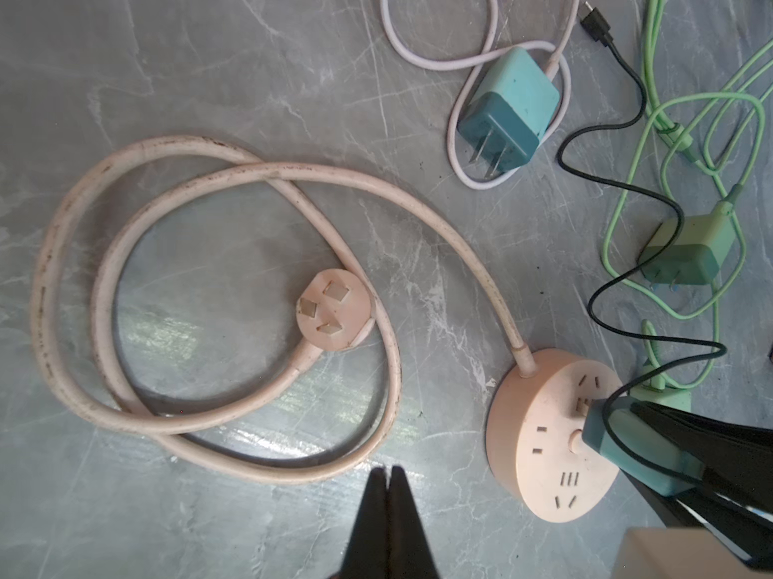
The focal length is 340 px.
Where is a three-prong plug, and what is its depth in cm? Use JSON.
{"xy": [332, 311], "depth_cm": 15.5}
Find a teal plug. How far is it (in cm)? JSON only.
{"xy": [652, 436], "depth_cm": 16.5}
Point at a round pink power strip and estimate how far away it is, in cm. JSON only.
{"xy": [543, 456], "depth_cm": 20.5}
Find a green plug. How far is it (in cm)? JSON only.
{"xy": [689, 254], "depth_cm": 23.3}
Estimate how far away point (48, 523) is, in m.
0.141
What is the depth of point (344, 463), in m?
0.179
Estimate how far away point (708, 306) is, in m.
0.282
